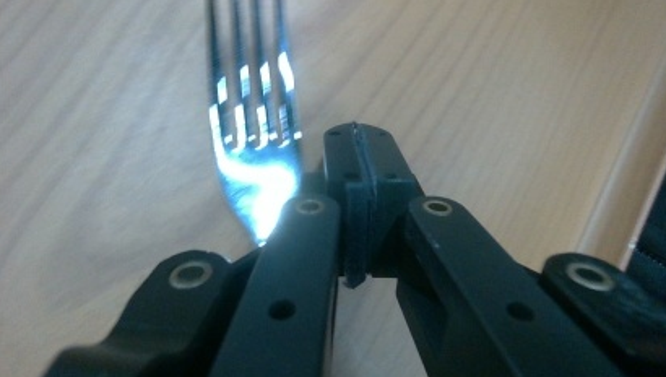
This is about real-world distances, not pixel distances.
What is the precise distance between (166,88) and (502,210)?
113mm

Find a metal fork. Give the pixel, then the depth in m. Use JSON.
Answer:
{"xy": [254, 132], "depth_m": 0.101}

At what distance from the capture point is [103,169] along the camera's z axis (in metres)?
0.090

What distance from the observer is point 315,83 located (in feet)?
0.348

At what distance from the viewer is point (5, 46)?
0.281 feet

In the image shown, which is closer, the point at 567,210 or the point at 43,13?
the point at 43,13

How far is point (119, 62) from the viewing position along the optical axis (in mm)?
92

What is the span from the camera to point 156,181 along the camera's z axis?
0.307 ft

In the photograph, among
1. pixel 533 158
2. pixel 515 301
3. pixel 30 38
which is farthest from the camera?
pixel 533 158

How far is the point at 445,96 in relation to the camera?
118 mm

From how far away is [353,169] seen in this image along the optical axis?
8.5 cm

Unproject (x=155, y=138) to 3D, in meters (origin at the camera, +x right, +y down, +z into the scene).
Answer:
(-0.048, -0.013, 0.094)

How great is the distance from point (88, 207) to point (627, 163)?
0.184 m

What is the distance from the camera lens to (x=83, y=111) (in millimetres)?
89

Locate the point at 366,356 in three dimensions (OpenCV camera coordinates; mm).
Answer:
(10, 51, 108)

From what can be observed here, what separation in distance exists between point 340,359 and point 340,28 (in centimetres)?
10.1

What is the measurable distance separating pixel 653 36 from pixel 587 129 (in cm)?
5.3

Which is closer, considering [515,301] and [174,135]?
[515,301]
